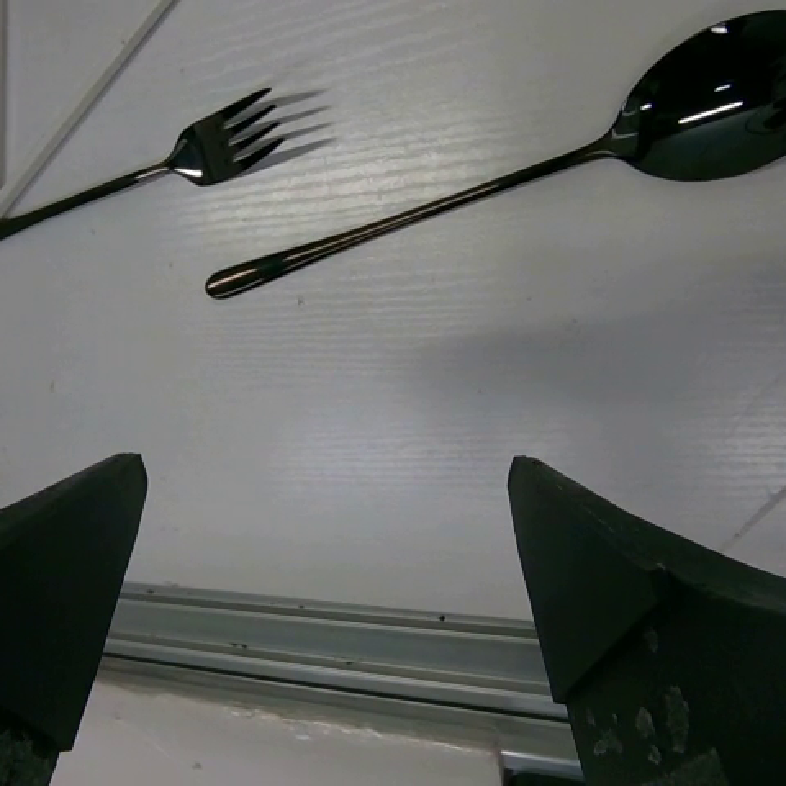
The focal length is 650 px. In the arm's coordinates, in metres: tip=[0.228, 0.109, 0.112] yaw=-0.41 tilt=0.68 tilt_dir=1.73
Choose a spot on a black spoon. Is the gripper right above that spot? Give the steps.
Black spoon: at (747, 89)
Going straight down, the gripper lands at: (442, 365)
Offset right in the image ≈ 0.081 m
Offset up in the image ≈ 0.087 m
Image right, in the arm's axes = (cos(yaw), sin(yaw)) = (cos(-0.41), sin(-0.41)) = (0.917, -0.399)
Image up, in the arm's axes = (-sin(yaw), cos(yaw)) = (0.399, 0.917)
Move = offset right * image right + offset up * image up = 0.081 * (0.917, -0.399) + 0.087 * (0.399, 0.917) = (0.109, 0.047) m
Target = tip + move = (0.228, 0.109) + (0.109, 0.047) = (0.337, 0.156) m
Length of the move = sqrt(0.109^2 + 0.047^2) = 0.119 m
Lined up (within 0.02 m)? 0.119 >= 0.02, so no
